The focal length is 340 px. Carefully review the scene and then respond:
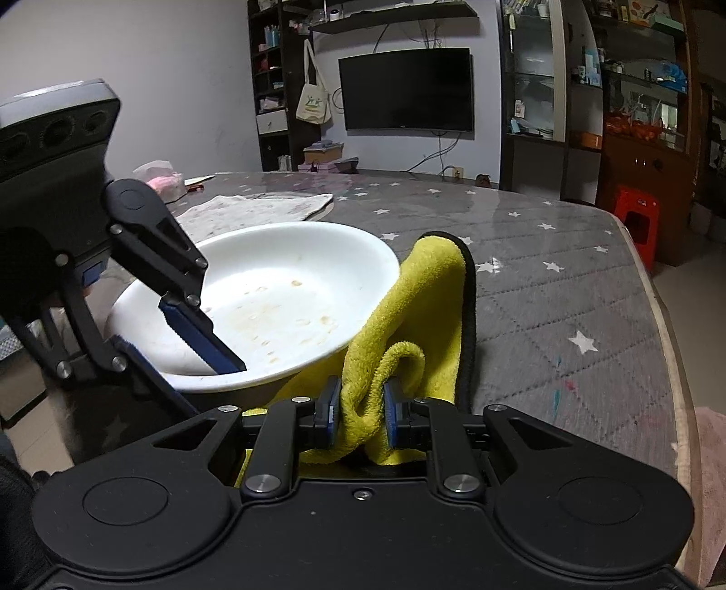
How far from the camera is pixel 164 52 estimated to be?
158.7 cm

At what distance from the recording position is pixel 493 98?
73.41 inches

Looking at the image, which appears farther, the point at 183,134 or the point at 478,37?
the point at 183,134

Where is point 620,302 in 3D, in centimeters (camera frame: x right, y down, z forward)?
(24.0, 0.0, 25.1)

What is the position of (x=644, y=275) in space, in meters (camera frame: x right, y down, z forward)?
(0.322, -0.030, 0.290)

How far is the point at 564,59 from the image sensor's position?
48.10 inches

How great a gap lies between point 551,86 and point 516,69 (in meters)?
0.226

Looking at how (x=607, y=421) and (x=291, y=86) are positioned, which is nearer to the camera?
(x=607, y=421)

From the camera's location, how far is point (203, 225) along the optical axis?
51.6 centimetres

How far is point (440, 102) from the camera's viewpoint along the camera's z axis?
2046 mm

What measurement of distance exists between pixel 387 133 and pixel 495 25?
3.963 feet

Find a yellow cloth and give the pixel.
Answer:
[422,309]

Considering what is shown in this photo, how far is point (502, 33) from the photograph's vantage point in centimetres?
130.5

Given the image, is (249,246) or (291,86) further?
(291,86)

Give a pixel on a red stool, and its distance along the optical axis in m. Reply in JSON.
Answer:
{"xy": [635, 223], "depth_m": 1.465}

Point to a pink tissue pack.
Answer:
(159, 182)

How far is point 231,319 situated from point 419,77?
2414 millimetres

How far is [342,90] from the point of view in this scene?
2.339 metres

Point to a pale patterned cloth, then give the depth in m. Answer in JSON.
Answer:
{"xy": [254, 209], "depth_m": 0.558}

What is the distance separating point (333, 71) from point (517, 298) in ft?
9.129

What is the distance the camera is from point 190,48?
1738 millimetres
